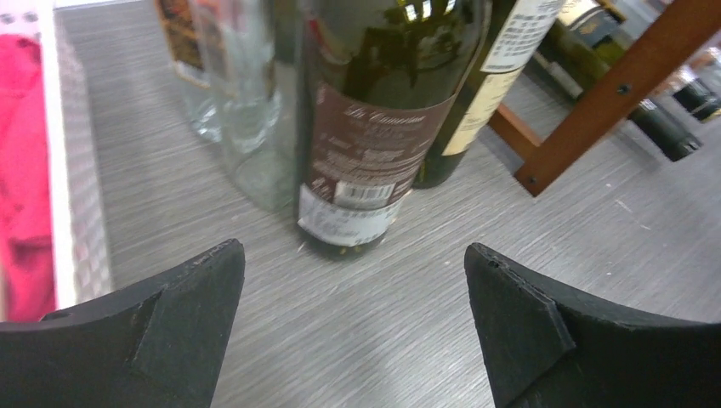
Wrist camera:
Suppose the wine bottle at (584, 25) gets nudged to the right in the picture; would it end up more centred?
No.
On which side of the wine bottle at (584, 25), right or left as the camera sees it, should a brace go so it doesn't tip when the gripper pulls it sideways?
Left.
